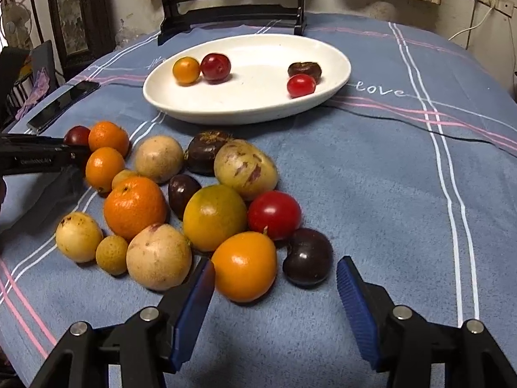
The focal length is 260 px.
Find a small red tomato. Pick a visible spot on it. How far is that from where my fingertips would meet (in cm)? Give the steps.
Where the fingertips would meet: pixel (279, 268), depth ~ 12.9 cm
Small red tomato: pixel (275, 215), depth ~ 14.7 cm
Forward = object depth - fingertip depth = 14.7 - 12.9 = 1.8 cm
Right of the fingertips ~ -0.2 cm
Down from the fingertips ~ -2.6 cm
Distance = sqrt(forward**2 + right**2 + down**2) = sqrt(1.8**2 + (-0.2)**2 + (-2.6)**2) = 3.2 cm
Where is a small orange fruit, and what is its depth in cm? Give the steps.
Position in the image: (244, 261)
Opposite edges: (240, 233), (250, 301)
Apparent size = sqrt((250 - 240)**2 + (301 - 233)**2) = 69 px
Actual size ~ 3.6 cm
Depth = focal length * actual size / apparent size = 260 * 3.6 / 69 = 13.6 cm
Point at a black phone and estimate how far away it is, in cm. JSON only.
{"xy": [81, 89], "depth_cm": 36.6}
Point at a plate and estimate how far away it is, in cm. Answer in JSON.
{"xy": [253, 95], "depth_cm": 28.3}
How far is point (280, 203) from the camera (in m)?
0.151
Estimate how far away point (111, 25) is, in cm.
116.8
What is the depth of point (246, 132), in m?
0.238
